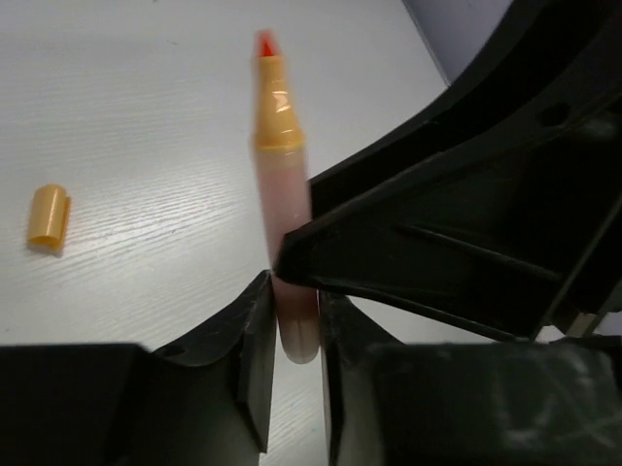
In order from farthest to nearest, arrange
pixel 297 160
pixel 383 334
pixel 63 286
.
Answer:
pixel 63 286
pixel 297 160
pixel 383 334

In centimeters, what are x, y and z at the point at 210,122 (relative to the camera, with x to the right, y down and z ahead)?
(-10.0, -11.2, 36.8)

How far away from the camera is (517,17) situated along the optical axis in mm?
116

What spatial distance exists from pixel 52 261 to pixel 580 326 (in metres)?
0.301

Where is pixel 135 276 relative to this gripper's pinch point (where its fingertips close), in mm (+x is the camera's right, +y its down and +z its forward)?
(-130, 13, 138)

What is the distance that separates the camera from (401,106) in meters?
0.557

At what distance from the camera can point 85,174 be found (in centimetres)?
29.1

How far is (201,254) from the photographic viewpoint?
1.053ft

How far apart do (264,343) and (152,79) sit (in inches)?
13.44

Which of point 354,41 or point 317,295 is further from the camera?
point 354,41

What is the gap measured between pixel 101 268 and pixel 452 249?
10.18 inches

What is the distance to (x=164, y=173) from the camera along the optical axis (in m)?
0.326

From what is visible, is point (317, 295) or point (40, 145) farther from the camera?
point (40, 145)

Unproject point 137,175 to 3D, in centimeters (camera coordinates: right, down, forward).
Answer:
(-14.6, -5.2, 31.3)

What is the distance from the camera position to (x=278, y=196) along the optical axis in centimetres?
10.6

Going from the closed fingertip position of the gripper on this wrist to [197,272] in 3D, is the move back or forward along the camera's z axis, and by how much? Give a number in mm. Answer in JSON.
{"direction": "forward", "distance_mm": 165}

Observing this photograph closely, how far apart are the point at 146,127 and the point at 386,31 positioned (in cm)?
44.4

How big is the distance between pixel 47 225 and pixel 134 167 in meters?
0.086

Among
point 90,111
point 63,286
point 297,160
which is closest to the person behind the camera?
point 297,160

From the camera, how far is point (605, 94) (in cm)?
8.2

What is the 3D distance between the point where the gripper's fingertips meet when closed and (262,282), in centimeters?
2.4

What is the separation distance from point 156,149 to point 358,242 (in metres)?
0.279

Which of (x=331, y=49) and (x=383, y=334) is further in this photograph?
(x=331, y=49)

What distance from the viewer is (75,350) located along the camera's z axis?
0.034 m

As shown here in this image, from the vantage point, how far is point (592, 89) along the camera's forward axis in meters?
0.085

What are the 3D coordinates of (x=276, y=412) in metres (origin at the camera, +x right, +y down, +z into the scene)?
(-0.031, 0.144, 0.313)

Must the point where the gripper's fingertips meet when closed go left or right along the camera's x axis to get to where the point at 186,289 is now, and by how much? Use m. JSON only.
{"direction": "left", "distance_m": 0.097}
